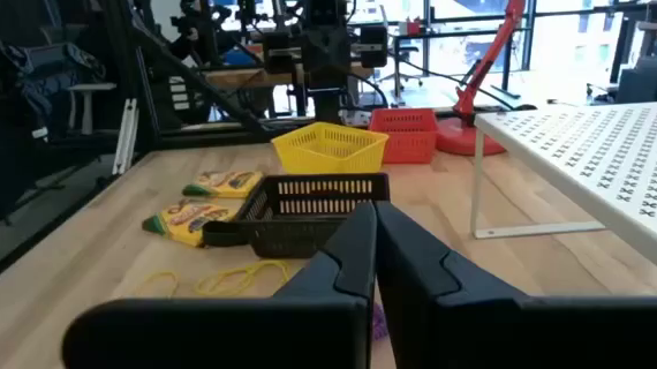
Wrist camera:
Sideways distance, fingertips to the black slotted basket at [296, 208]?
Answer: left 7.3 cm
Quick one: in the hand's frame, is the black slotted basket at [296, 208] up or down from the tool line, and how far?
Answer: down 16.3 cm
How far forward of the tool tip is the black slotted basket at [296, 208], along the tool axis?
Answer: 32.4 cm
